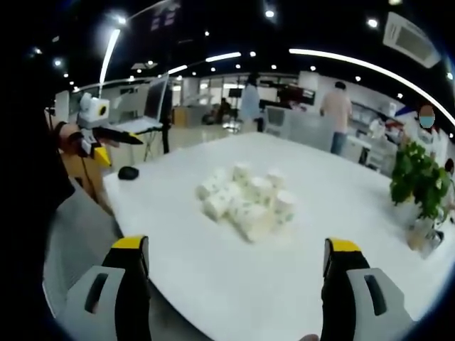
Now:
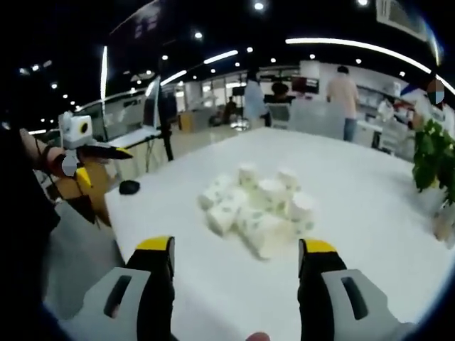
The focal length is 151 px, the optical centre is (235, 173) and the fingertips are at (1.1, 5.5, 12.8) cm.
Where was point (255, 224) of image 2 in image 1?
[245, 212]
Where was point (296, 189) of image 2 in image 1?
[282, 188]
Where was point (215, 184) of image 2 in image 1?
[213, 177]
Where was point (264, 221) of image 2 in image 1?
[253, 210]
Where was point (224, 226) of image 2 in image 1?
[219, 212]
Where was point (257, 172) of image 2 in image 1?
[250, 170]
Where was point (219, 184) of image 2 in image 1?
[216, 177]
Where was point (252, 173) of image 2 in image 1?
[246, 171]
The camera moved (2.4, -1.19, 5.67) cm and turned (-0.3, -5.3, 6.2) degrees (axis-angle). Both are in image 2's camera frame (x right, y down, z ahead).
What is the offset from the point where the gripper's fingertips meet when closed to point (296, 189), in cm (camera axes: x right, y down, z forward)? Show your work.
Same point in image 1: (282, 188)
Lens distortion: small
With the camera's turn undone = (282, 188) rotated by (0.3, 5.3, -6.2) degrees = (299, 182)
Shift in y = 182 − 189 = -7 px, too small to triangulate
Depth by eye ≈ 31.7 cm
Right of the camera ≈ 13.7 cm
Down from the camera ≈ 3.6 cm
Offset = (right, down, depth) − fingertips = (13.7, 3.6, 31.7) − (1.1, 5.5, 12.8) = (12.6, -1.9, 18.9) cm
If I closed now, would that point be between the fingertips? no
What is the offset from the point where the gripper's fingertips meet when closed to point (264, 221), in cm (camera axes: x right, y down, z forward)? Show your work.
Same point in image 1: (253, 210)
Lens distortion: too large to triangulate
Depth by eye ≈ 22.5 cm
Right of the camera ≈ 4.6 cm
Down from the camera ≈ 7.5 cm
Offset = (right, down, depth) − fingertips = (4.6, 7.5, 22.5) − (1.1, 5.5, 12.8) = (3.5, 2.0, 9.7) cm
If I closed now, would that point be between the fingertips? no
